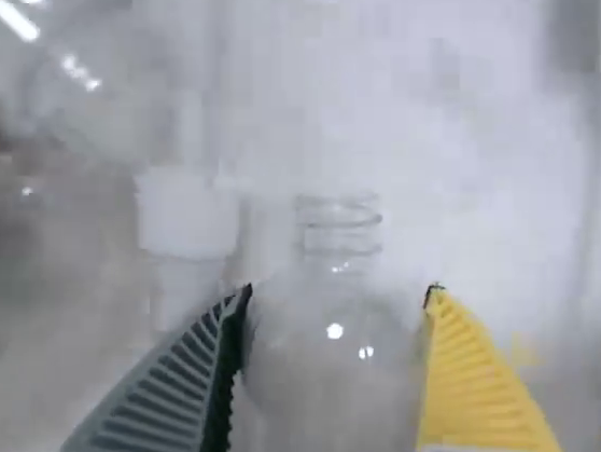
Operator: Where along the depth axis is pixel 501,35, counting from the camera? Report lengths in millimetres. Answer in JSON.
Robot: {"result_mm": 116}
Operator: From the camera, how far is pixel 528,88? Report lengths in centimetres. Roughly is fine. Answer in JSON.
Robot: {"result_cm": 12}
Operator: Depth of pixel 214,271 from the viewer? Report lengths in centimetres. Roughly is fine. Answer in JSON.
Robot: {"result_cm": 12}
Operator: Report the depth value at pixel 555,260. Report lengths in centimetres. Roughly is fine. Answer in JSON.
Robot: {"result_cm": 12}
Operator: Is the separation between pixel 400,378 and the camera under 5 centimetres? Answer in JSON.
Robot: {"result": false}
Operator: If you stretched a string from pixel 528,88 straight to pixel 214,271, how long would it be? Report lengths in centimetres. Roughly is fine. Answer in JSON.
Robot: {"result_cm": 9}
